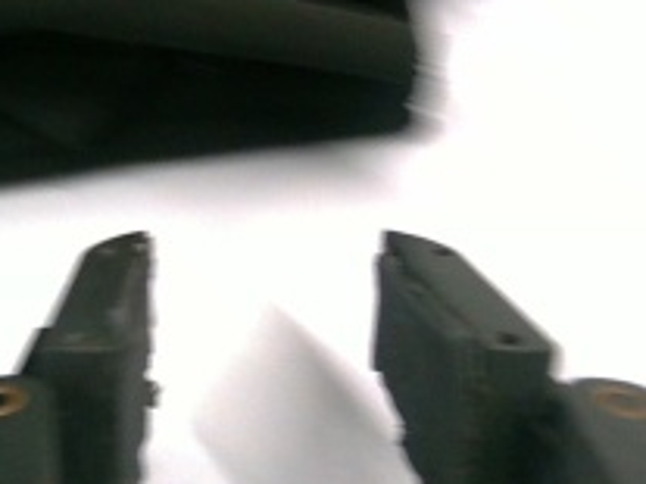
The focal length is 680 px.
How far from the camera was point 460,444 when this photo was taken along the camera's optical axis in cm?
7.5

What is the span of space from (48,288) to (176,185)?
38mm

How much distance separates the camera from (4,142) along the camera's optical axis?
144 millimetres

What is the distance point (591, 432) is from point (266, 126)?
117 millimetres

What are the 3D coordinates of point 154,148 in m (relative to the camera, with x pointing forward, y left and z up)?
(0.156, 0.040, 0.022)

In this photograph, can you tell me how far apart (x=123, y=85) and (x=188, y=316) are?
0.06m

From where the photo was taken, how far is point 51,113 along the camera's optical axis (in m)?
0.15

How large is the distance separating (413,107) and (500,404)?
0.380 feet

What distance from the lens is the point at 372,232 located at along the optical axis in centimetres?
15.5

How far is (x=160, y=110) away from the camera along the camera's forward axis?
6.21 inches

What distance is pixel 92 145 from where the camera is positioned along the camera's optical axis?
15.0cm

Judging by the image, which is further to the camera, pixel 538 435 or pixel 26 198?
pixel 26 198

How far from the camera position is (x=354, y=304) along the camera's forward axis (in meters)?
0.14

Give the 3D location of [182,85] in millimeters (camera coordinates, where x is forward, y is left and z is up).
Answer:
(160, 34, 38)

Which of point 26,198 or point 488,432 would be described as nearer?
point 488,432

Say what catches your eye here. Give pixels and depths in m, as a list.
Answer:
- black glove (20,48): 0.146 m

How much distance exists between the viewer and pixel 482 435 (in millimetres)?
75
